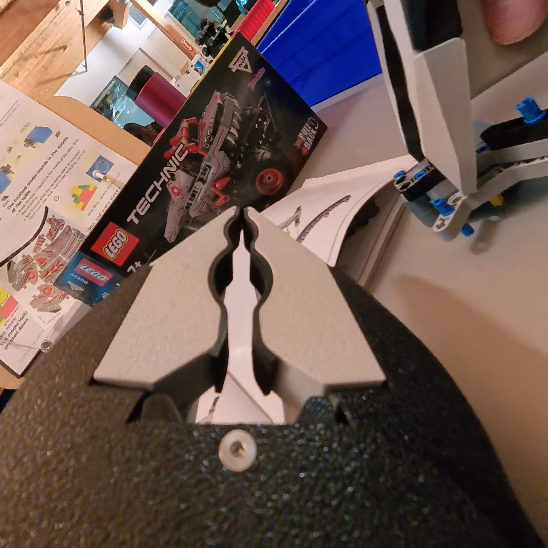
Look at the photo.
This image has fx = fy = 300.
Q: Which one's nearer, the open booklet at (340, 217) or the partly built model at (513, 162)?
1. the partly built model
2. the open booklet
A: 1.
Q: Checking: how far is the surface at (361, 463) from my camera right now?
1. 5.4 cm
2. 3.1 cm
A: 1.
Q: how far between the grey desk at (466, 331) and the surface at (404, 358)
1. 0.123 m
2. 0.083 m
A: 2.
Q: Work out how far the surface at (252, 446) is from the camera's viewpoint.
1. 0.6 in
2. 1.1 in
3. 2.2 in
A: 3.
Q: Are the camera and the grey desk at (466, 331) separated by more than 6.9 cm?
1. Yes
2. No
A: 1.
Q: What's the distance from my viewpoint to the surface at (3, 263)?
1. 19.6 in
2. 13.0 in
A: 2.
